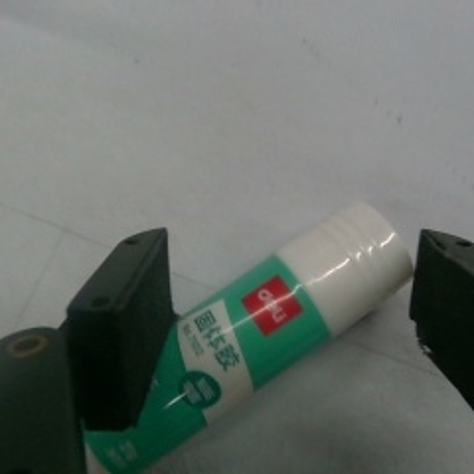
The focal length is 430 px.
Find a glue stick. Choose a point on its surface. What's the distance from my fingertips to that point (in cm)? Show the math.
Where the fingertips would meet: pixel (287, 261), depth ≈ 11.2 cm
Glue stick: pixel (291, 305), depth ≈ 9.9 cm
Ahead = object depth − fingertip depth = 9.9 − 11.2 = -1.3 cm
Right of the fingertips ≈ 0.0 cm
Down from the fingertips ≈ 0.9 cm
Distance = √(ahead² + right² + down²) = √((-1.3)² + 0.0² + 0.9²) = 1.6 cm
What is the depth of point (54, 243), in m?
0.127
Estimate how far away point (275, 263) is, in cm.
10.2
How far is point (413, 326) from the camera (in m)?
0.122
